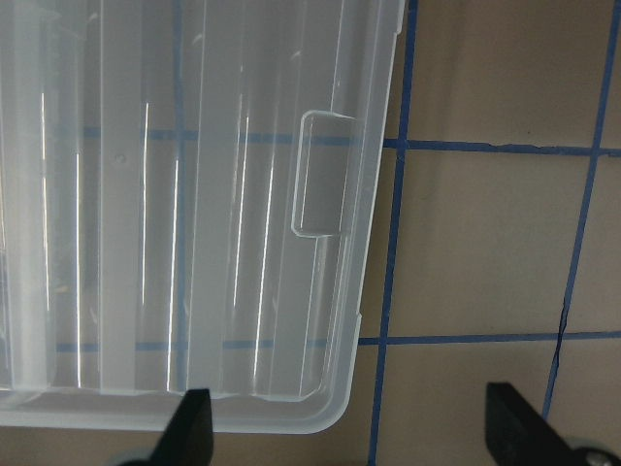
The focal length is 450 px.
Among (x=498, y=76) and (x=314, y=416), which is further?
(x=498, y=76)

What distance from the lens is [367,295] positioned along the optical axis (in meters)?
0.54

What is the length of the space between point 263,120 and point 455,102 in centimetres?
21.4

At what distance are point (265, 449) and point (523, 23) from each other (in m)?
0.58

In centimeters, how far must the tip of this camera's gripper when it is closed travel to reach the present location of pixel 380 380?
43.4

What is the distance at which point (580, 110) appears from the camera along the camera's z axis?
0.52 metres

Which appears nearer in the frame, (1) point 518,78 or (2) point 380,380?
(1) point 518,78

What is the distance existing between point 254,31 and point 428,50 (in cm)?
18.5

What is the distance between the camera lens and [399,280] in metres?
0.54

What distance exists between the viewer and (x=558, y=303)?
1.892 ft

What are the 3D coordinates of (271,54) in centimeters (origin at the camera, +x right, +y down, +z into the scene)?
(-4.0, -17.2, 43.5)

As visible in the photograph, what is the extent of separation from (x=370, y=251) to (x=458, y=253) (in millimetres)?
109

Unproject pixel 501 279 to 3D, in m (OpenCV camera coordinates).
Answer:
(0.233, 0.057, 0.557)

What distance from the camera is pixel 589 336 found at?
596mm

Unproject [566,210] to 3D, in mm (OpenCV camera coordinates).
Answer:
(308, -28, 547)

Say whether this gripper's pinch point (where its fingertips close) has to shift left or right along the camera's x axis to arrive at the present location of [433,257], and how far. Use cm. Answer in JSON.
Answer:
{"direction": "right", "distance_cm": 13.2}

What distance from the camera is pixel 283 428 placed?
34.7cm

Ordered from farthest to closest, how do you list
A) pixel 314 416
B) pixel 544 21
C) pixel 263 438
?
1. pixel 263 438
2. pixel 544 21
3. pixel 314 416

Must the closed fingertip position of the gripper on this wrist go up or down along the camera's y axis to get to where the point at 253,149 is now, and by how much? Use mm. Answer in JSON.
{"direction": "up", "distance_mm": 142}

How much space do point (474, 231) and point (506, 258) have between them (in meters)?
0.06

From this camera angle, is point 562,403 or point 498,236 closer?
point 498,236

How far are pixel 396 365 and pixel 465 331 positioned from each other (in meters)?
0.10

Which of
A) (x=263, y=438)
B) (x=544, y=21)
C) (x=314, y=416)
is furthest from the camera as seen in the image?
(x=263, y=438)

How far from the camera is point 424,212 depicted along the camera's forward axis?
523 millimetres

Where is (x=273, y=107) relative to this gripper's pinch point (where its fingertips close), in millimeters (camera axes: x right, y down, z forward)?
(-50, -181, 284)

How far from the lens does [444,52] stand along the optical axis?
483mm

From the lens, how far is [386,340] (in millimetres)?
556
